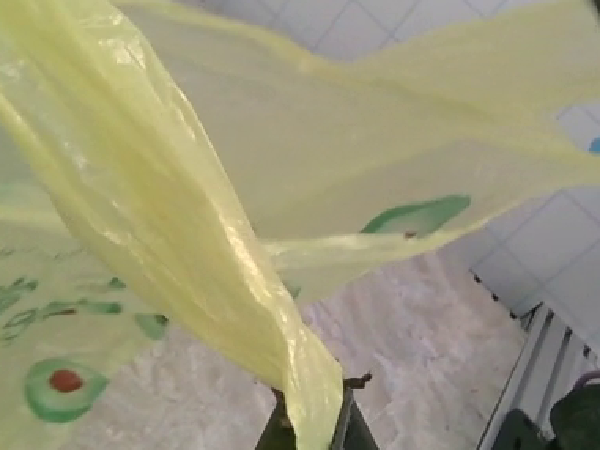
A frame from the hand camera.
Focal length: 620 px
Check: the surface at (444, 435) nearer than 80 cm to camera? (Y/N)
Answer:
Y
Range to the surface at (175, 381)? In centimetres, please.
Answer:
40.5 cm
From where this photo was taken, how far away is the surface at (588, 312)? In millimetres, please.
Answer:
737 mm
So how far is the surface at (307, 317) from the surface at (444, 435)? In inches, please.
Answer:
5.9 in
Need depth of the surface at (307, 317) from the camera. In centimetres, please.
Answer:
51.2 cm
